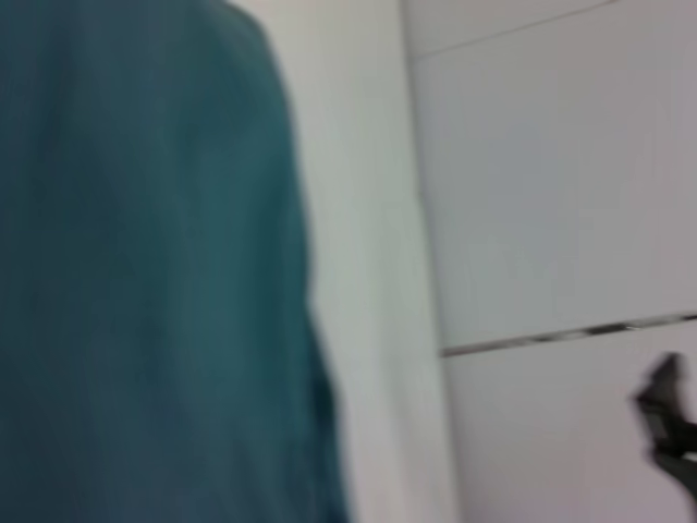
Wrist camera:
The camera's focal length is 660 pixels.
Is pixel [414, 303] further back in the scene than pixel [228, 17]?
(a) Yes
(b) No
a
How much farther from the camera is pixel [637, 380] than pixel [125, 241]?
(a) 966mm
(b) 470mm
b
What's the distance to pixel [240, 486] from the camera position?
(a) 428mm
(b) 279mm
b
dist pixel [34, 382] to pixel [637, 380]?
(a) 322mm
(b) 659mm
b
Is pixel [34, 382] less than 98mm from the camera?
(a) No
(b) Yes
a
depth of pixel [109, 489]
(a) 322mm
(b) 202mm
b
I want to know how far pixel [109, 489] is from pixel [414, 303].
(a) 597mm
(b) 996mm
(c) 2768mm
(d) 1660mm
a
